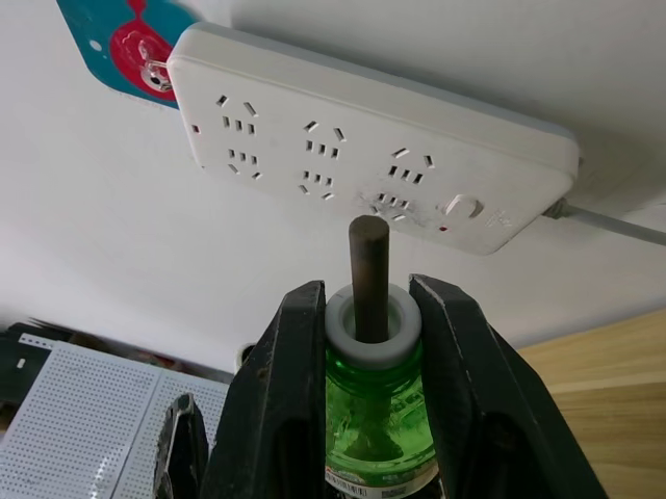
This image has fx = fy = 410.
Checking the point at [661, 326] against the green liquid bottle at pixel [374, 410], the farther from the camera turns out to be the point at [661, 326].
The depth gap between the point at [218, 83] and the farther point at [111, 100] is 0.08 m.
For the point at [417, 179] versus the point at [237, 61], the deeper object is the point at [417, 179].
